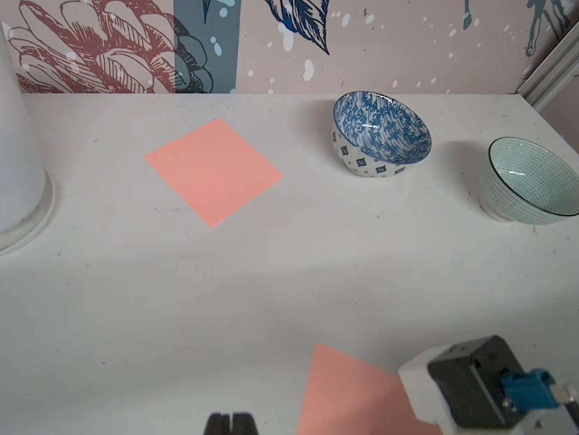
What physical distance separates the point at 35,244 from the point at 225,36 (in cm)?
33.3

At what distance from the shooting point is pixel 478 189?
1.625ft

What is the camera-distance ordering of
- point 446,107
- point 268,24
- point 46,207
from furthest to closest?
1. point 446,107
2. point 268,24
3. point 46,207

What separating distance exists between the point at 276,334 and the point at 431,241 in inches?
8.66

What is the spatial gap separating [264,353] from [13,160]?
0.801ft

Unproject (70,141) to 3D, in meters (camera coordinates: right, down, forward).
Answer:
(-0.248, -0.081, 0.350)

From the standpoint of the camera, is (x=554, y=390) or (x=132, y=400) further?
(x=132, y=400)

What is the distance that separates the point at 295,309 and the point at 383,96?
0.938 feet

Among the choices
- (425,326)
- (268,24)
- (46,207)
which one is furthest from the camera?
(268,24)

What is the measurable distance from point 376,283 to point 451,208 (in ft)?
0.551

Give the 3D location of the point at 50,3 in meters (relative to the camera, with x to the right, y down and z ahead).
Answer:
(-0.262, -0.219, 0.343)

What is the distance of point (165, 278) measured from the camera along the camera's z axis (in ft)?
0.955

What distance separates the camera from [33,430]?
0.654 feet

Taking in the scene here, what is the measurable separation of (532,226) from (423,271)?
0.191 metres

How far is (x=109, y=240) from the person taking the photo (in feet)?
0.970

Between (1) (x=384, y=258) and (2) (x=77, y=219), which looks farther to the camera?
(1) (x=384, y=258)

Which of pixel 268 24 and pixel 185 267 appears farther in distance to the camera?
pixel 268 24

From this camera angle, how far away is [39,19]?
0.347 m

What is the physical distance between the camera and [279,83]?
52.3cm

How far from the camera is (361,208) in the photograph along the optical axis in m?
0.414

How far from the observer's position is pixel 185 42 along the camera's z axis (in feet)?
1.409

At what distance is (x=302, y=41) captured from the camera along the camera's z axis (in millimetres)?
497

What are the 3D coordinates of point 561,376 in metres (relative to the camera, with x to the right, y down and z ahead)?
(0.253, 0.143, 0.356)
